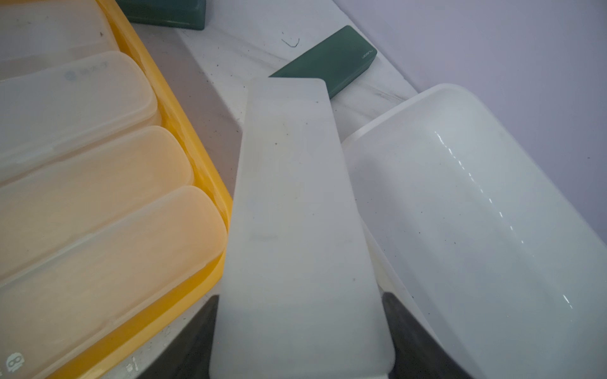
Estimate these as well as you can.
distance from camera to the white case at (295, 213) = 0.108 meters
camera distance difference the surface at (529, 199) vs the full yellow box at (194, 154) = 0.075 meters
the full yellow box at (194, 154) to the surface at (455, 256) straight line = 0.333 meters
